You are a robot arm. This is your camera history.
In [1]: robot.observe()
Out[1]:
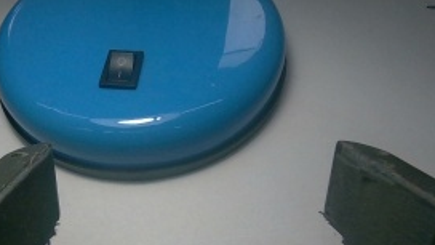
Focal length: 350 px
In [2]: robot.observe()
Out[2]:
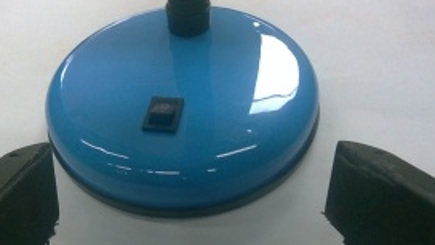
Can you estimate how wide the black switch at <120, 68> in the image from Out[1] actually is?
Just about 14 mm.
